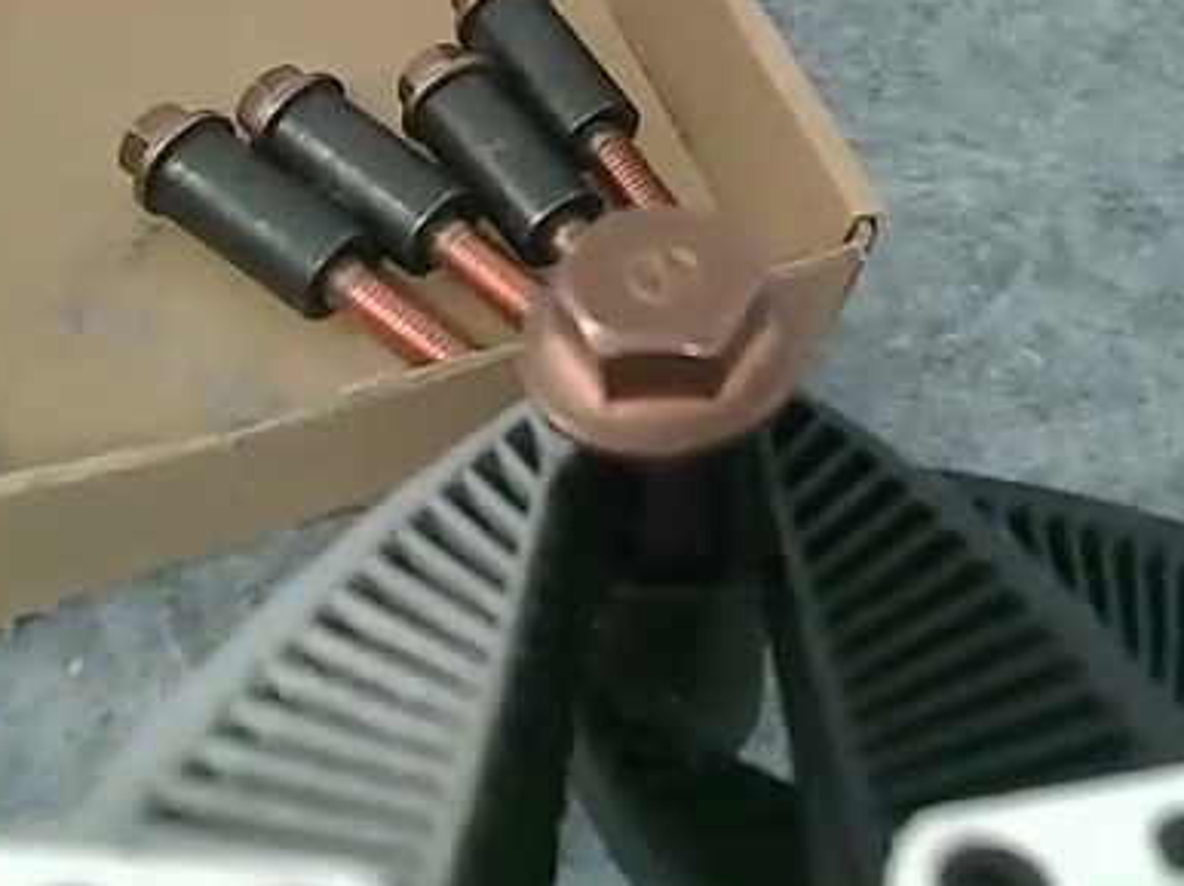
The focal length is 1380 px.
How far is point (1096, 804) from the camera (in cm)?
7.5
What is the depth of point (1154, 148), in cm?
33.0
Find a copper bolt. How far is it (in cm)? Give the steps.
Location: (661, 357)
Edge pixels: (558, 427), (752, 258)
Span in the image = sqrt((752 - 558)**2 + (427 - 258)**2) = 257 px
Actual span ~ 2.1 cm
Depth = focal length * actual span / span in the image = 1380 * 2.1 / 257 = 11.3 cm
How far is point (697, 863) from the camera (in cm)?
13.5
